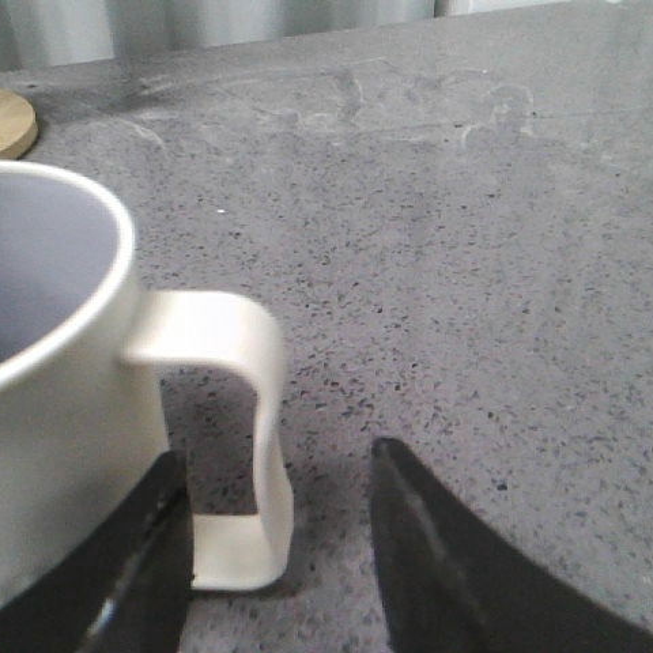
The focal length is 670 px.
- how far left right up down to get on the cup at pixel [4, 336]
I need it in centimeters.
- 6.7 cm left / 0.8 cm up
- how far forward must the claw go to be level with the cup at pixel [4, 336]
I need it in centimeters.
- 5.3 cm
